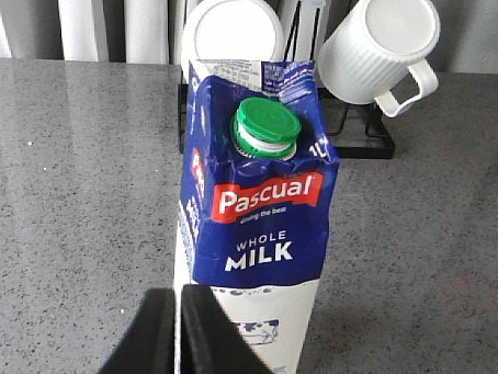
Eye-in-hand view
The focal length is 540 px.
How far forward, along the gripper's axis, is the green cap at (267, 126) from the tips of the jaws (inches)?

5.3

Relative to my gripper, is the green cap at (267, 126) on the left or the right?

right

